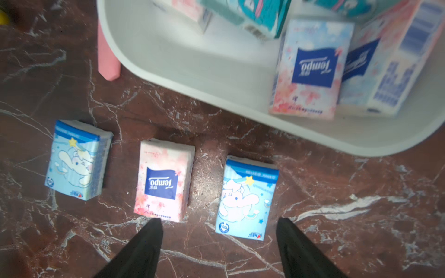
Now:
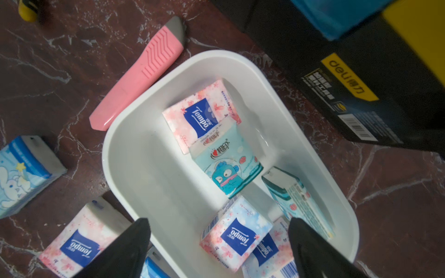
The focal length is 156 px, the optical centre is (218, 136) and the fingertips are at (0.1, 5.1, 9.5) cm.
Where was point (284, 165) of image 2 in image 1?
out of view
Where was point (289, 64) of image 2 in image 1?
out of view
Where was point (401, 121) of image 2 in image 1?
out of view
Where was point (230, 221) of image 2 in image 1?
[293, 57]
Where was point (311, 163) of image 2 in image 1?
out of view
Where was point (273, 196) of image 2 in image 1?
[326, 6]
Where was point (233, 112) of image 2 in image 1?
out of view
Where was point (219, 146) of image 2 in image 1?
out of view
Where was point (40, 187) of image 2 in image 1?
[101, 157]
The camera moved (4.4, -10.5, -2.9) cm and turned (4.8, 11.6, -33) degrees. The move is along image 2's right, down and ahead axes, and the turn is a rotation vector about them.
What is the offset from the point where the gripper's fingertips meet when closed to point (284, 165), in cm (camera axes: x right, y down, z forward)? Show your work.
Same point in image 1: out of view, so can't triangulate
Estimated depth ≈ 20.1 cm
Right of the camera ≈ 8.5 cm
Down from the camera ≈ 3.4 cm
From the fingertips = (right, down, depth) - fingertips = (8.5, 3.4, 20.1) - (0.1, 5.1, 9.5) = (8.4, -1.7, 10.6) cm
Would the fingertips close on that exact spot? no
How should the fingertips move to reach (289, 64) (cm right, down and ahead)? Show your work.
Same point in image 1: out of view, so can't triangulate
Estimated depth ≈ 17.8 cm
Right of the camera ≈ 8.1 cm
Down from the camera ≈ -7.7 cm
From the fingertips = (right, down, depth) - fingertips = (8.1, -7.7, 17.8) - (0.1, 5.1, 9.5) = (8.0, -12.8, 8.3) cm
Would the fingertips close on that exact spot? no
